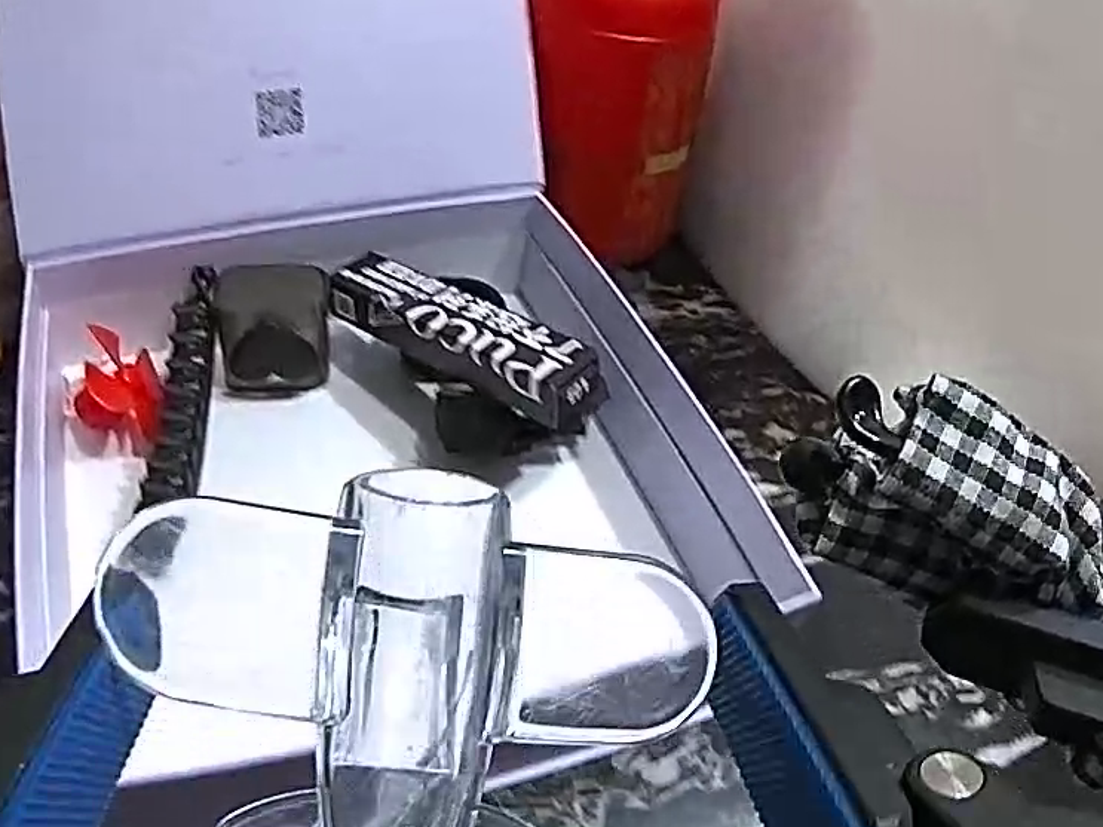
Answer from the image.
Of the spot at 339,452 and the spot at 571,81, the spot at 339,452 is lower.
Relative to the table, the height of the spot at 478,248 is 0.033 m.
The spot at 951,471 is 0.181 m above the table.
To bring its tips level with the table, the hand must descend 0.156 m.
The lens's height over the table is 0.268 m.
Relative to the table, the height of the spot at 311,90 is 0.106 m.
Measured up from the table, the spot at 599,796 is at 0.000 m.
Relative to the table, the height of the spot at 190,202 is 0.072 m.
